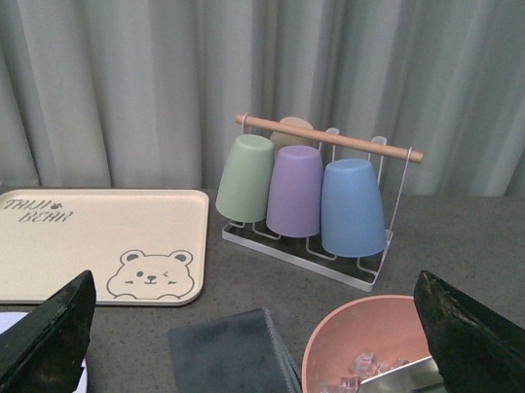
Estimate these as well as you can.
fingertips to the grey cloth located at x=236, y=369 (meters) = 0.34
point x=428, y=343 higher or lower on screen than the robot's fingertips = lower
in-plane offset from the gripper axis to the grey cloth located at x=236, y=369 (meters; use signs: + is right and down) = [0.01, 0.29]
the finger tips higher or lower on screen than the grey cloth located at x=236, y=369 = higher
